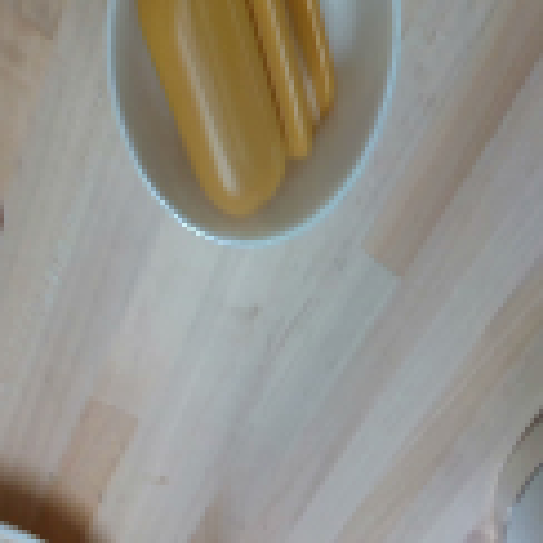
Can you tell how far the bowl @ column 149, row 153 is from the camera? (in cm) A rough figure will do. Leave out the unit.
22
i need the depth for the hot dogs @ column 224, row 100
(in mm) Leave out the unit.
218
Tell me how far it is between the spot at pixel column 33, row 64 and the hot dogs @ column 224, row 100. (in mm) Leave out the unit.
92
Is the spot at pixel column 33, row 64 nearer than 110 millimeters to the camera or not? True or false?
false
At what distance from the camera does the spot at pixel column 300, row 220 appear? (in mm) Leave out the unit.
233
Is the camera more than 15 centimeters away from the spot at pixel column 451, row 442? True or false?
true
